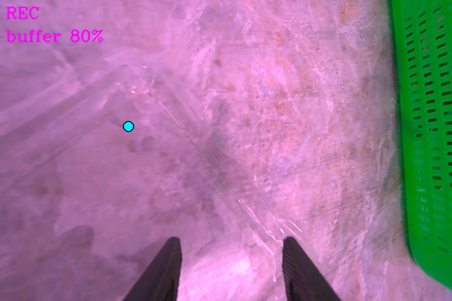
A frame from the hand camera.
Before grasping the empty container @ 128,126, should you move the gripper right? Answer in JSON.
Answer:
{"value": false}
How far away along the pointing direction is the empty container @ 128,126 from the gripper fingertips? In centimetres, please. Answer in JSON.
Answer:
{"value_cm": 4}
